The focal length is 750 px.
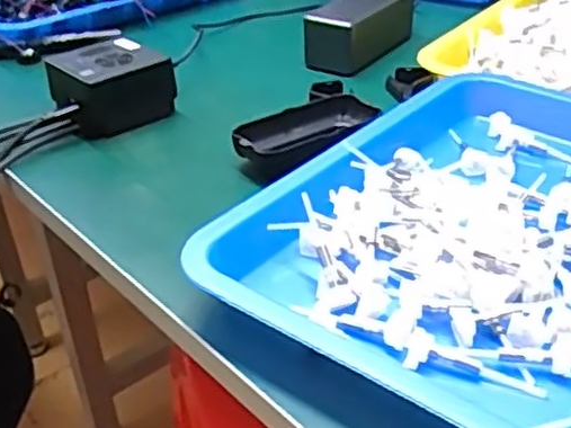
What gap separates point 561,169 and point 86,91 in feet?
1.153

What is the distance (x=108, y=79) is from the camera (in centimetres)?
57.3

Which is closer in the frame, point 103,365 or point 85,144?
point 85,144

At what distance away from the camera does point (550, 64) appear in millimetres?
603

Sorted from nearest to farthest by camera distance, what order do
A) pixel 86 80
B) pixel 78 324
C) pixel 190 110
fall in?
pixel 86 80 < pixel 190 110 < pixel 78 324

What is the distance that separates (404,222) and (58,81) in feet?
1.043

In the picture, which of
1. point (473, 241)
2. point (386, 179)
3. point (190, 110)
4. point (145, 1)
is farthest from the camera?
point (145, 1)

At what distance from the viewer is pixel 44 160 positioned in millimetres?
562

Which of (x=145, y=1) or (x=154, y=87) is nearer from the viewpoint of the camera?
(x=154, y=87)

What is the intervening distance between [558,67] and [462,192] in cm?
21.1

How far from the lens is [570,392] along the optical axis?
1.114ft

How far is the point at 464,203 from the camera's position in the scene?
0.441 meters

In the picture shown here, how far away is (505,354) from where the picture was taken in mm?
354

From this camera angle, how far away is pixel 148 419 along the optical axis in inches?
51.41

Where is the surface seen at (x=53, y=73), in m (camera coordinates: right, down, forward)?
(-0.183, -0.111, 0.597)

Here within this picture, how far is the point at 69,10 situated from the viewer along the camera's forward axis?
770 millimetres

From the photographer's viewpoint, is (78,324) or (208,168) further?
(78,324)

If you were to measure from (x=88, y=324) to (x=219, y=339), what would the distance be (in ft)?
2.754

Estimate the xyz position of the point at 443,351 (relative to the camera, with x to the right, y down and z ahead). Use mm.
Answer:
(76, 67, 358)

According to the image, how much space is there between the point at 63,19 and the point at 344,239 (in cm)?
47.8

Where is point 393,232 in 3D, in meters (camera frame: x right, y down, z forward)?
(0.061, 0.011, 0.421)

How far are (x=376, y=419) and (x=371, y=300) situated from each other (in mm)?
68

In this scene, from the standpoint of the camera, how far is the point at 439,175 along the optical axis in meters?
0.463
